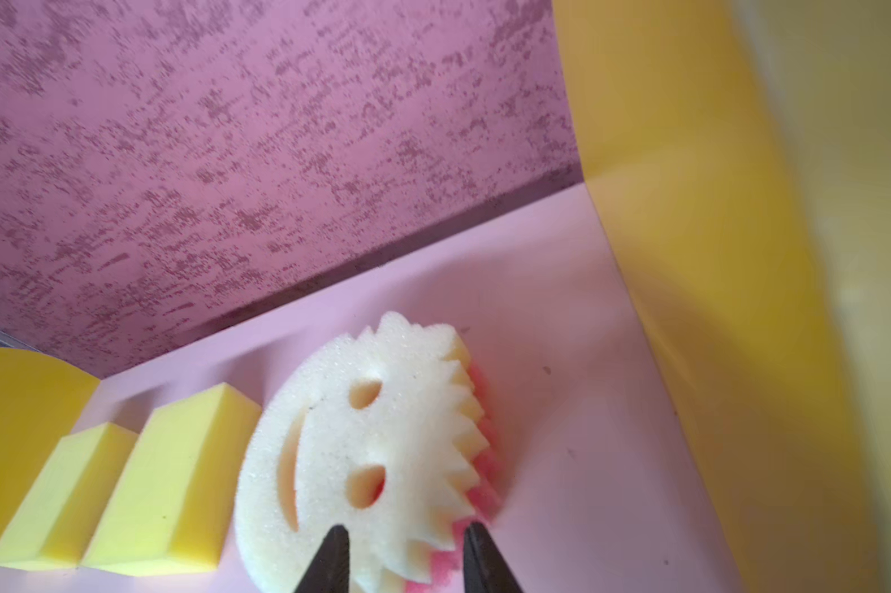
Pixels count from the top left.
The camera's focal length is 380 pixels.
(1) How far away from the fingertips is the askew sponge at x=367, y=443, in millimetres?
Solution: 45 millimetres
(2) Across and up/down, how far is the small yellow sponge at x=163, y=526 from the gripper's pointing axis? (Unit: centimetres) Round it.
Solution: Left: 11 centimetres and down: 7 centimetres
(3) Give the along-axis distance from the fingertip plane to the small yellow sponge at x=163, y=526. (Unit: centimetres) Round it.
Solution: 6 centimetres
